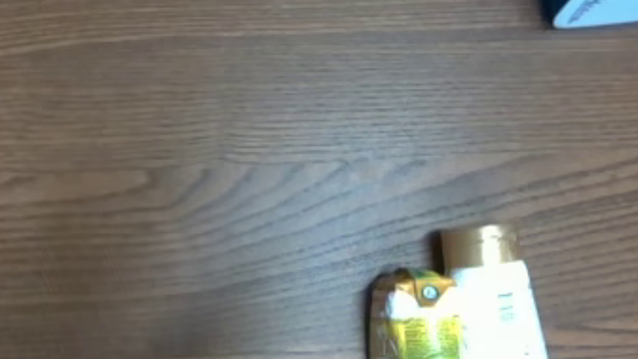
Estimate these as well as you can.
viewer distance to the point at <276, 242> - 40.6 cm
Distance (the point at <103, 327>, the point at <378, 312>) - 17.5 cm
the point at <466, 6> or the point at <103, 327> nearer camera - the point at <103, 327>
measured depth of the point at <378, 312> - 38.2 cm
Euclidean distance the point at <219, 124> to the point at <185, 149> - 2.8 cm
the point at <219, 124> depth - 41.2 cm
